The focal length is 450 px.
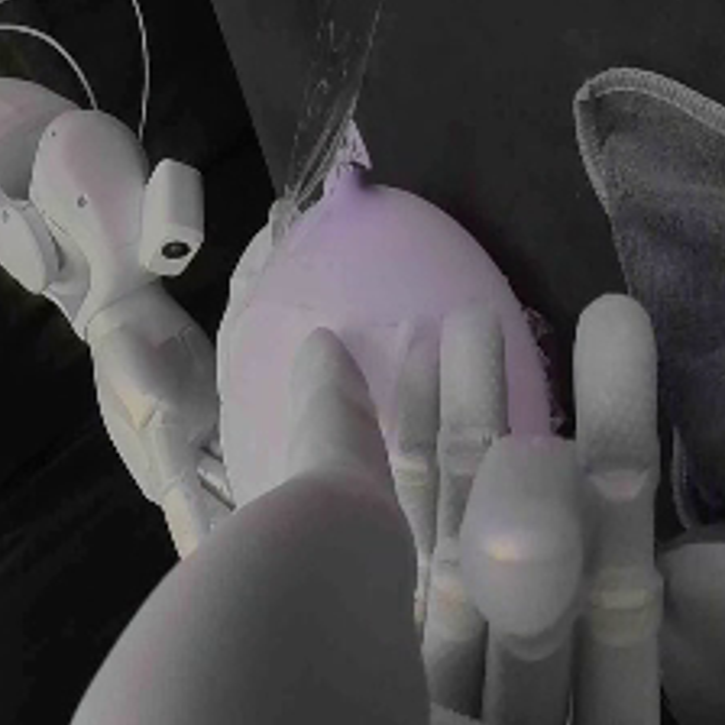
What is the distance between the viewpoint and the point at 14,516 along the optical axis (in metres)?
1.158

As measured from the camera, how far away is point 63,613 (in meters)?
0.885

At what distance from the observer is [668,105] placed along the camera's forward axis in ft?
0.352

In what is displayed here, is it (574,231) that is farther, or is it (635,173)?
(574,231)

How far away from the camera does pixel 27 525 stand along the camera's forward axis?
1129mm

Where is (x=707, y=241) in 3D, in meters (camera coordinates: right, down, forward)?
(0.089, -0.030, 0.097)

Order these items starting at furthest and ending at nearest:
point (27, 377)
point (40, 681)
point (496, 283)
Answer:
1. point (27, 377)
2. point (40, 681)
3. point (496, 283)

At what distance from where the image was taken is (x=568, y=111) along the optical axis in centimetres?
14.9

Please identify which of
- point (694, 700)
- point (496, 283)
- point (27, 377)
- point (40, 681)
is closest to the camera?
point (694, 700)

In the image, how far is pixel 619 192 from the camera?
12.0 cm

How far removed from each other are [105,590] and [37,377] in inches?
24.85

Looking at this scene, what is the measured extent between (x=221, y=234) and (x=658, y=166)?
1.219 m

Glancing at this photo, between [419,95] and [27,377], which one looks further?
[27,377]

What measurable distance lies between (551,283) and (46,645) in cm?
123.4

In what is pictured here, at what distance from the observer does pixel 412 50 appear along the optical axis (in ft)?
0.690

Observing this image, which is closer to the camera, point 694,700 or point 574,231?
point 694,700

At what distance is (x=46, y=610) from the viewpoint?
2.981 ft

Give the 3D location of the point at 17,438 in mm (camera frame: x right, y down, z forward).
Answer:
(-1126, 146, 1187)

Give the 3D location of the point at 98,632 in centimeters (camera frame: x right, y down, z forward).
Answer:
(-61.1, 47.5, 82.5)

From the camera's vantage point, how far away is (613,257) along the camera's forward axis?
0.152 m

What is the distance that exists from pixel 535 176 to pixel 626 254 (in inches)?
2.46

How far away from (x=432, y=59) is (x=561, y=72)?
0.246 ft

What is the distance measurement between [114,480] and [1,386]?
496mm
